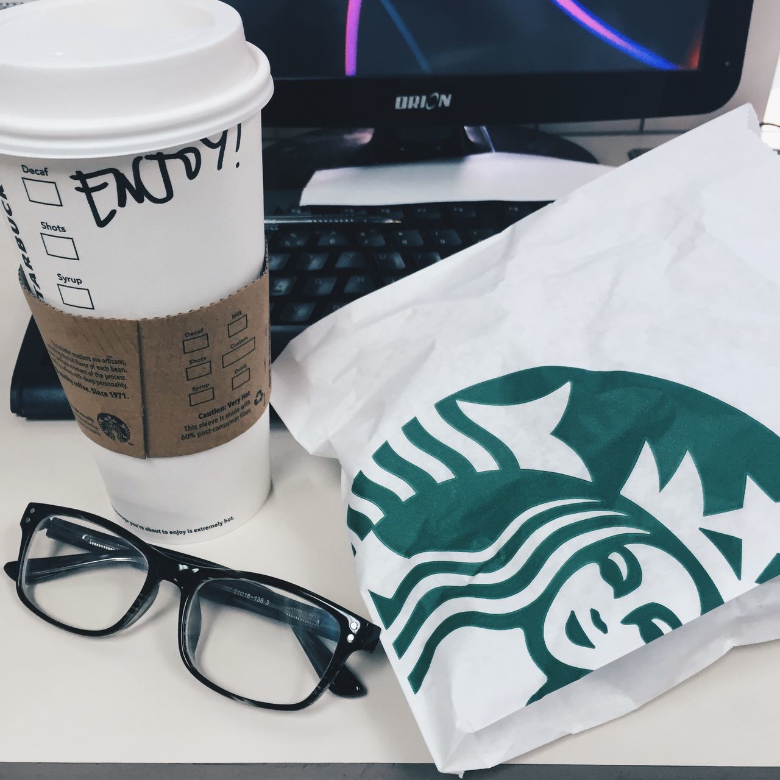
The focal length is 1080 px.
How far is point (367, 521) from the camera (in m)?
0.389
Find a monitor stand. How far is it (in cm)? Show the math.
Pixel: (401, 148)
Edge pixels: (263, 158), (588, 153)
Span in pixels = √((588 − 263)² + (158 − 153)²) = 325 px
True span ≈ 17.6 cm
Depth = focal length × true span ÷ span in pixels = 1080 × 17.6 ÷ 325 = 58.5 cm
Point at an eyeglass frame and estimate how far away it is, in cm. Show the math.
Pixel: (187, 587)
Edge pixels: (22, 537), (368, 652)
Span in pixels = √((368 − 22)² + (652 − 537)²) = 365 px
True span ≈ 13.0 cm
Depth = focal length × true span ÷ span in pixels = 1080 × 13.0 ÷ 365 = 38.5 cm
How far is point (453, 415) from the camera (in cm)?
40.1
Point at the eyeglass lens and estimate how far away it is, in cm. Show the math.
Pixel: (259, 640)
Edge pixels: (185, 615), (328, 663)
Span in pixels = √((328 − 185)² + (663 − 615)²) = 151 px
True span ≈ 5.3 cm
Depth = focal length × true span ÷ span in pixels = 1080 × 5.3 ÷ 151 = 37.9 cm
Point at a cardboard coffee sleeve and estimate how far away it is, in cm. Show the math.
Pixel: (164, 373)
Edge pixels: (59, 376), (267, 369)
Span in pixels = √((267 − 59)² + (376 − 369)²) = 208 px
True span ≈ 7.2 cm
Depth = focal length × true span ÷ span in pixels = 1080 × 7.2 ÷ 208 = 37.4 cm
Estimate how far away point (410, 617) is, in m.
0.368
